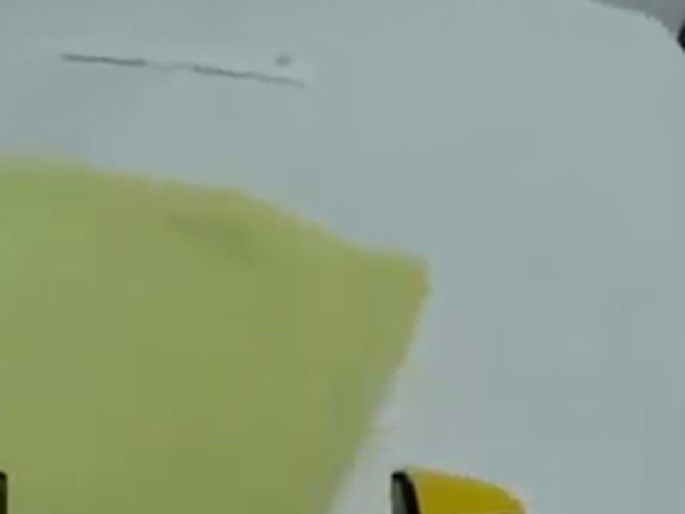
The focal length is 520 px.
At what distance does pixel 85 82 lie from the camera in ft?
1.432

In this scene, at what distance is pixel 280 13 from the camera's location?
0.585m

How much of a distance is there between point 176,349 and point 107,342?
1.27 inches

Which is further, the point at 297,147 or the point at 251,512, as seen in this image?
the point at 297,147

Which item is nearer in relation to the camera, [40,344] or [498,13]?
[40,344]

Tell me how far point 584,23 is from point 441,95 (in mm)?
411

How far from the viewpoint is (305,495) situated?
0.169m

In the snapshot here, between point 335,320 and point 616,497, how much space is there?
0.479 feet

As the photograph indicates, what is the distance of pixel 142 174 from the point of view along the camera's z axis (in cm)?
31.7

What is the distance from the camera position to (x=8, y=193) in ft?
0.950

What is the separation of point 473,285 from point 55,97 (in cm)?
39.6

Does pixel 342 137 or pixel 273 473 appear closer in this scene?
pixel 273 473

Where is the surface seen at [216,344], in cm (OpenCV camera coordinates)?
(-5.2, 3.7, 21.4)

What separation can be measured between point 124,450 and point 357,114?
0.291 meters

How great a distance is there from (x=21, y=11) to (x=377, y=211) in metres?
0.788

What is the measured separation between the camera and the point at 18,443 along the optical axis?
6.69 inches

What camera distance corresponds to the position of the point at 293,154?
1.113 feet

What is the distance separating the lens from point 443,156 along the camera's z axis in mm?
345

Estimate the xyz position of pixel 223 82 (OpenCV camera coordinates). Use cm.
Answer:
(-9.8, -15.1, 42.9)

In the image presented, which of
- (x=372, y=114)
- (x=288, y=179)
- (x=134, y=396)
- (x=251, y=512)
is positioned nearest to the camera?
(x=251, y=512)

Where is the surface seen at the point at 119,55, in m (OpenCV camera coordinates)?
(-0.225, -0.216, 0.488)

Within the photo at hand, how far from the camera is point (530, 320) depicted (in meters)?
0.242

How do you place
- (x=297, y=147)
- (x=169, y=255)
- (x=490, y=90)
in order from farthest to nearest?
(x=490, y=90), (x=297, y=147), (x=169, y=255)
